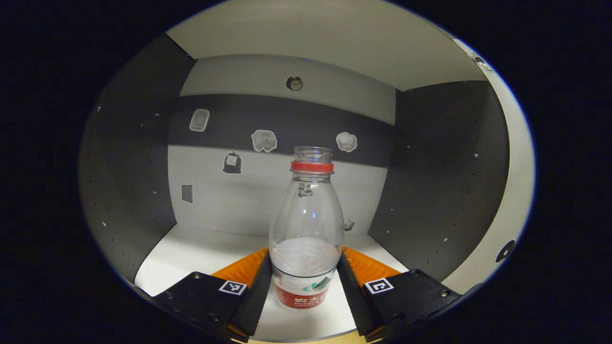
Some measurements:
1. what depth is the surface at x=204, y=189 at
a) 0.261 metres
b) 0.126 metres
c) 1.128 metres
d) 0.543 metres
a
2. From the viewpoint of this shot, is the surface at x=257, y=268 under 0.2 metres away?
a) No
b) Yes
b
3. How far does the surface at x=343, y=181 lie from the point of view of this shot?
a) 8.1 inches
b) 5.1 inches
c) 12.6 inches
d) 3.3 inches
c
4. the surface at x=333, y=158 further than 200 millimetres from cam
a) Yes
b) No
a
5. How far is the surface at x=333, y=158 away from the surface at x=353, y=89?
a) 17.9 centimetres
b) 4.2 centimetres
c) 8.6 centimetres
a
